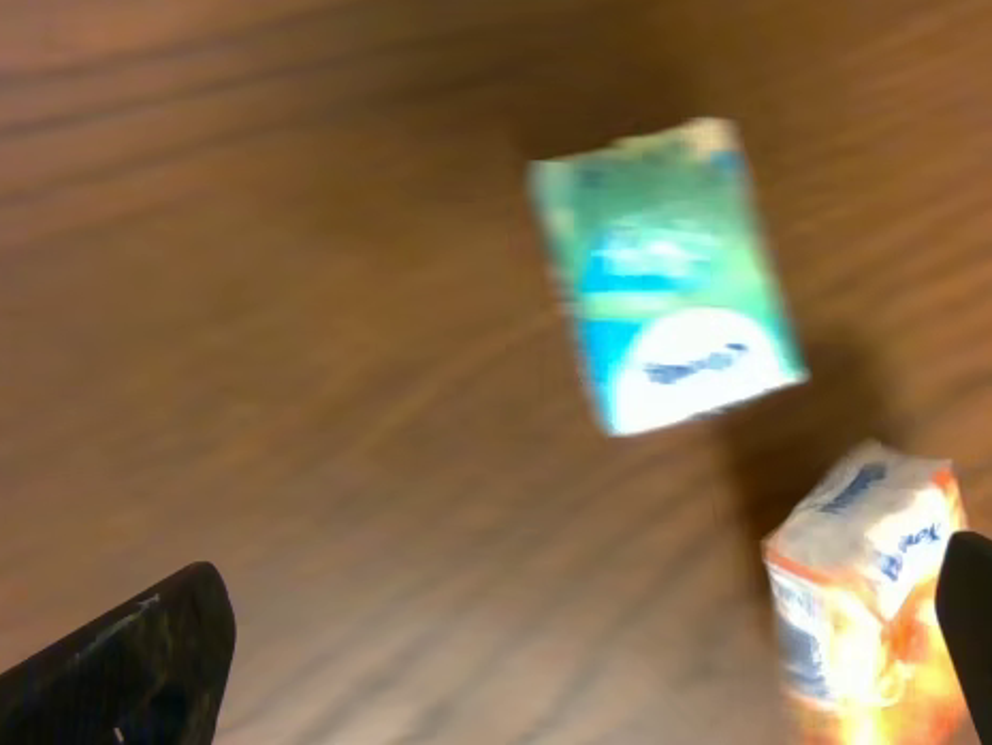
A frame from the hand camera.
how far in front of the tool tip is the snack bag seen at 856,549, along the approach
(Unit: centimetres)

7.0 centimetres

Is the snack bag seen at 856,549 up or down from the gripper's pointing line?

Down

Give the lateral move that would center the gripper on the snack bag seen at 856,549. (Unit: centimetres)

Right by 7.4 centimetres

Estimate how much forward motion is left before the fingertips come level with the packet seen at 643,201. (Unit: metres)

0.105 metres

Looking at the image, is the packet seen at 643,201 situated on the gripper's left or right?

Right

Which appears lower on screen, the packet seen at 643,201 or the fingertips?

The fingertips

